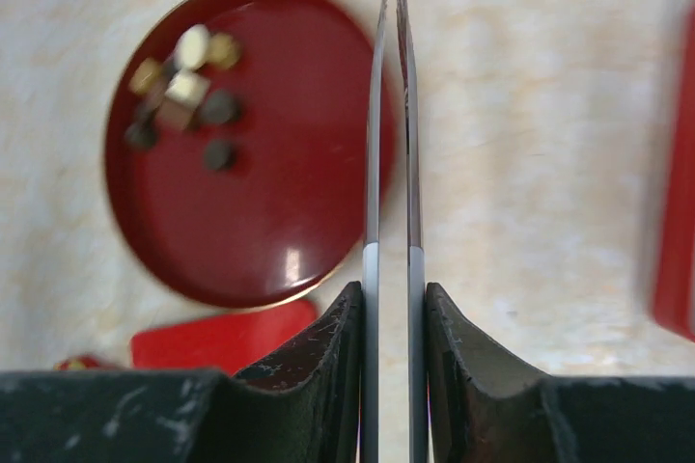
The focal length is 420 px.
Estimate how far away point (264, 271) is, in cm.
37.8
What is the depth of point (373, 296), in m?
0.130
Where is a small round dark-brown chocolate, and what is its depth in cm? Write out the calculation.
Position in the image: (219, 111)
Edge pixels: (202, 106), (239, 106)
Size in pixels = 239 - 202 = 37 px
Real size ≈ 3.5 cm
Distance = focal length * real size / size in pixels = 420 * 3.5 / 37 = 39.7 cm
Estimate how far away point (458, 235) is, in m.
0.344
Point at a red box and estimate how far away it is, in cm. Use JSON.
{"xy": [682, 221], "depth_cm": 26.5}
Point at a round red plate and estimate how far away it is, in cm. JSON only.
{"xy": [241, 233], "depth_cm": 38.8}
